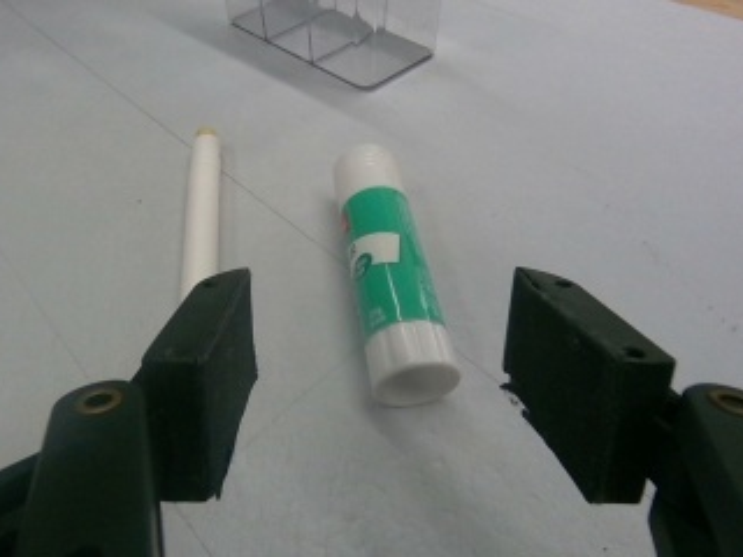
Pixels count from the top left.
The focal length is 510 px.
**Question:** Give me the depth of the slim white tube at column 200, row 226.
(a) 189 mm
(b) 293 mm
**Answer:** (a)

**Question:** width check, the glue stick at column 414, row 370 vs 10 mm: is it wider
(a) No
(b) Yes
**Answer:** (b)

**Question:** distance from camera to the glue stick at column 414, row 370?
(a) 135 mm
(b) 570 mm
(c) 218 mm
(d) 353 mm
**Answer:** (a)

